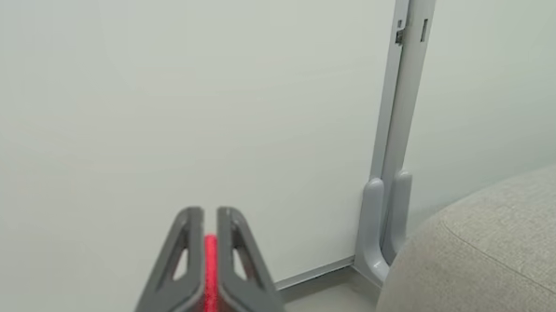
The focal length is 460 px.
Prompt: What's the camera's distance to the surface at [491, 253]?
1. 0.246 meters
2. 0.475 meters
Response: 2. 0.475 meters

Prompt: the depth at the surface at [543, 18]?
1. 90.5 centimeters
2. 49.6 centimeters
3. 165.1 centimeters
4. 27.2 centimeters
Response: 1. 90.5 centimeters

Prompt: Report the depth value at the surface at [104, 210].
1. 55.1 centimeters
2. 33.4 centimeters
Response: 1. 55.1 centimeters

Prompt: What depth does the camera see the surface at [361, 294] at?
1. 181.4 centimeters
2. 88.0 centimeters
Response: 2. 88.0 centimeters

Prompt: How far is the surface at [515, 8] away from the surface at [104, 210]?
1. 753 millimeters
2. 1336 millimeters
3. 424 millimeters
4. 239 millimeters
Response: 1. 753 millimeters

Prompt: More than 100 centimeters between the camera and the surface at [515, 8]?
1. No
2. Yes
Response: 1. No

